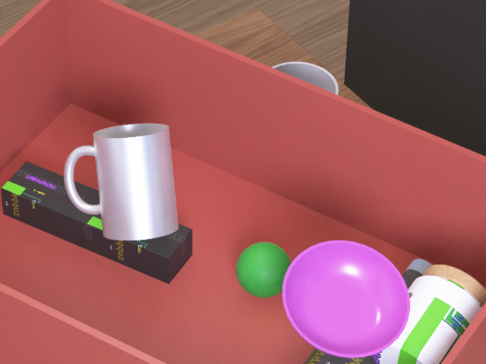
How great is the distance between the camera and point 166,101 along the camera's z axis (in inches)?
90.42

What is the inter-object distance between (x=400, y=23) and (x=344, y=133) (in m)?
0.426

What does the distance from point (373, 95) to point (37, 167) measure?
58.4 centimetres

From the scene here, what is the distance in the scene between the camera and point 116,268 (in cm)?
220.8

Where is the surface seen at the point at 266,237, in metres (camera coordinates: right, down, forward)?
(0.024, 0.059, 2.244)

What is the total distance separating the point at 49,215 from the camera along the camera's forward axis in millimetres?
2221

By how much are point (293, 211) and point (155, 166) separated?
214 millimetres

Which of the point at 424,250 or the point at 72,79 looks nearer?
the point at 424,250

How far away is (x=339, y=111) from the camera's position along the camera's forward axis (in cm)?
215.8

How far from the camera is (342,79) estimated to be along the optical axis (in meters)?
3.625

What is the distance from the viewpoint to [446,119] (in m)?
2.571

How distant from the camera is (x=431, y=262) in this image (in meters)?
2.222

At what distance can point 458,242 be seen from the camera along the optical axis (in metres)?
2.181

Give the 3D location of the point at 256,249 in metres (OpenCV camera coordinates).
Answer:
(0.013, 0.068, 2.155)

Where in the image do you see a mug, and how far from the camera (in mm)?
(130, 181), 2114 mm

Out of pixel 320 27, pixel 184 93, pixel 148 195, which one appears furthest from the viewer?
pixel 320 27

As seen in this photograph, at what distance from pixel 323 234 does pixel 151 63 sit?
0.258 meters

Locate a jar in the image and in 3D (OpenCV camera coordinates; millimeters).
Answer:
(435,316), at (179, 126, 1992)

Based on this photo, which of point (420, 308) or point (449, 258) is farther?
point (449, 258)
